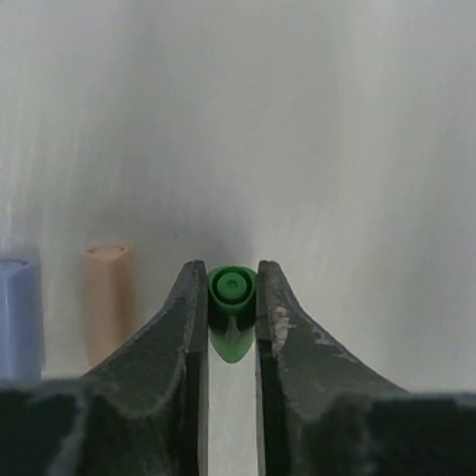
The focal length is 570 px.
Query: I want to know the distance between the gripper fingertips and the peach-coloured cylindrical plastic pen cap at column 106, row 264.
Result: About 3.3 cm
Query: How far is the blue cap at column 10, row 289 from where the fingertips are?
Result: About 5.4 cm
